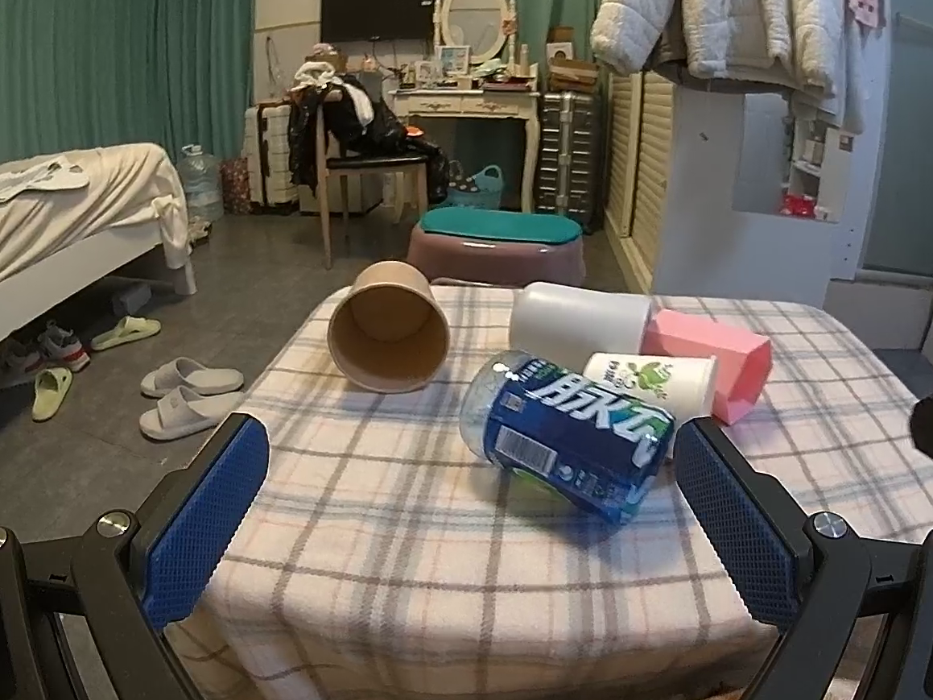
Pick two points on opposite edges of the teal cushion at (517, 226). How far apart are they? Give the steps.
Real size ≈ 30.9 cm
Opposite edges: (423, 218), (580, 232)
Size in pixels = sqrt((580 - 423)^2 + (232 - 218)^2) = 158 px
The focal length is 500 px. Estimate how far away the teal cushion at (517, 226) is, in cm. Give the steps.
Distance from the camera = focal length * real size / size in pixels = 500 * 30.9 / 158 = 97.8 cm
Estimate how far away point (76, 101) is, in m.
2.294
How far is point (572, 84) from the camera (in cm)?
229.4
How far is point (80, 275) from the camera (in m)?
1.141
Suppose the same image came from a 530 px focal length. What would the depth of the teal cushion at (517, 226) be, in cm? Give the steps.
Distance from the camera = focal length * real size / size in pixels = 530 * 30.9 / 158 = 103.7 cm
